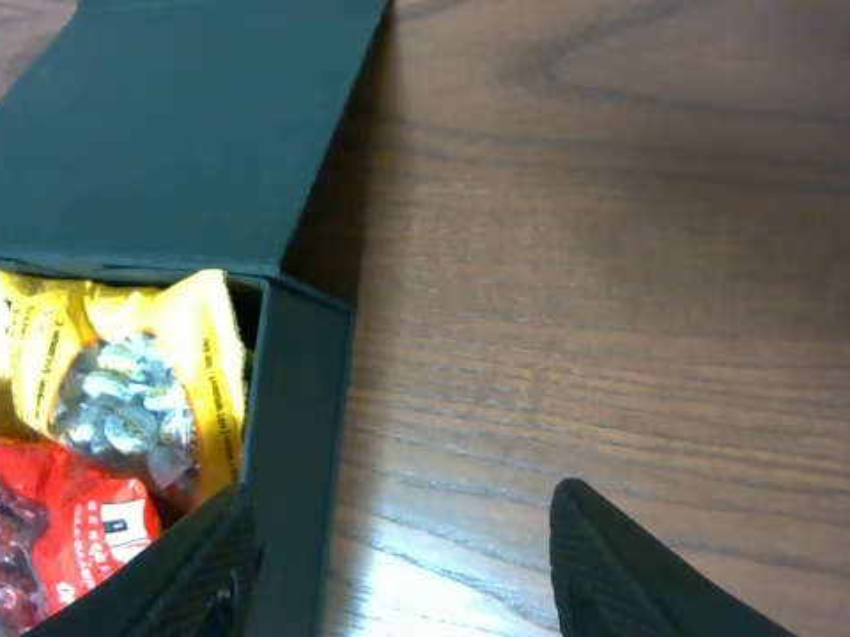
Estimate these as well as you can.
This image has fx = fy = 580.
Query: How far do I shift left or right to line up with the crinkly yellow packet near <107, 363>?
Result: 121 millimeters to the left
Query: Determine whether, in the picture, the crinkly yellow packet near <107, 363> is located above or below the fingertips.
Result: Above
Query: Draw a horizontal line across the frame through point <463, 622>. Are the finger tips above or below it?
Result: Above
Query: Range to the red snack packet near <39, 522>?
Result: Approx. 219 millimeters
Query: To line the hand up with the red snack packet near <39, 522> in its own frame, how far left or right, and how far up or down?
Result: 137 millimeters to the left / 93 millimeters down
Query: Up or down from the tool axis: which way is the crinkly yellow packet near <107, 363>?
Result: Down
